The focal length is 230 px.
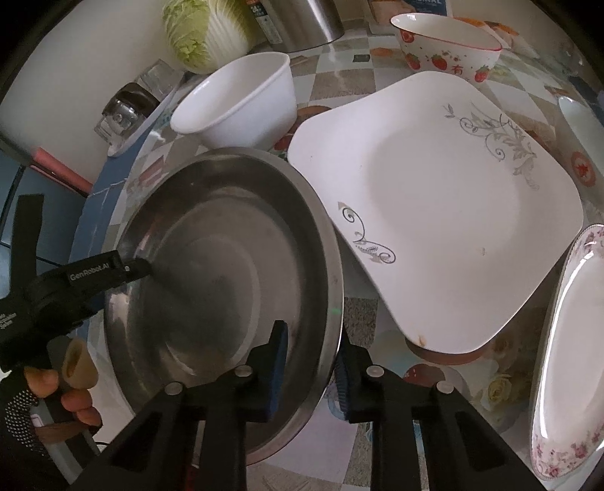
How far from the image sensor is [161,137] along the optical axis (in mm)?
277

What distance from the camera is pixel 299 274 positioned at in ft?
0.458

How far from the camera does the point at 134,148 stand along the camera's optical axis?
1.048 feet

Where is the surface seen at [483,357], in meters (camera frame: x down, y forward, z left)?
(0.052, 0.095, -0.100)

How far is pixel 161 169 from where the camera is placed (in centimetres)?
24.1

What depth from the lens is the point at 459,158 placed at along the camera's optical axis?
122mm

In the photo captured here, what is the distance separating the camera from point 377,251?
114 mm

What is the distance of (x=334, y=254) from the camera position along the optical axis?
0.340 ft

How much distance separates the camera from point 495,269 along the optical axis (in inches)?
3.80

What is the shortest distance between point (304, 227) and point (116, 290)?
0.200 meters

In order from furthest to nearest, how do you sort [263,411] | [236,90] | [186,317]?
1. [236,90]
2. [186,317]
3. [263,411]

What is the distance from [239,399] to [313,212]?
88 mm

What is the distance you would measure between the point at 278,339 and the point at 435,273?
0.086 metres

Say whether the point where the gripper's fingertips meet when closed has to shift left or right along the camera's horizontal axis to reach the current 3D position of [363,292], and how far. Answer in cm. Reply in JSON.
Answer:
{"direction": "right", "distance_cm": 3.1}

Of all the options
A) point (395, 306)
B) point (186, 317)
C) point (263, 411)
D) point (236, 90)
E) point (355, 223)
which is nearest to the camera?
point (263, 411)

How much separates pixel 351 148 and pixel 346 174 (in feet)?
0.074

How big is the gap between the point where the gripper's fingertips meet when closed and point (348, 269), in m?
0.042

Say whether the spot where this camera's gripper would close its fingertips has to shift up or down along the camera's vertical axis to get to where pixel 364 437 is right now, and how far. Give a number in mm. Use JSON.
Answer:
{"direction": "down", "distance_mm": 62}

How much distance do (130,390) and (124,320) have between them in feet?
0.234

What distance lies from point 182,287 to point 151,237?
0.232ft

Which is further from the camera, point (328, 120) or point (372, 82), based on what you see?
point (372, 82)

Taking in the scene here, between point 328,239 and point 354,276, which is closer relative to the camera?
point 328,239

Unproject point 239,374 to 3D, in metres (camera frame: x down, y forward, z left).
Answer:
(0.038, 0.073, 0.023)

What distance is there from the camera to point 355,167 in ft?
0.457

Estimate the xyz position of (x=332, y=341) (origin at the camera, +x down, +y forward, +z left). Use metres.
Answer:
(0.032, 0.094, -0.011)

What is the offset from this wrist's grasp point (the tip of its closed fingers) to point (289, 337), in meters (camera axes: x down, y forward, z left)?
(0.006, 0.004, 0.011)

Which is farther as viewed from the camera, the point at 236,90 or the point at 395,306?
the point at 236,90
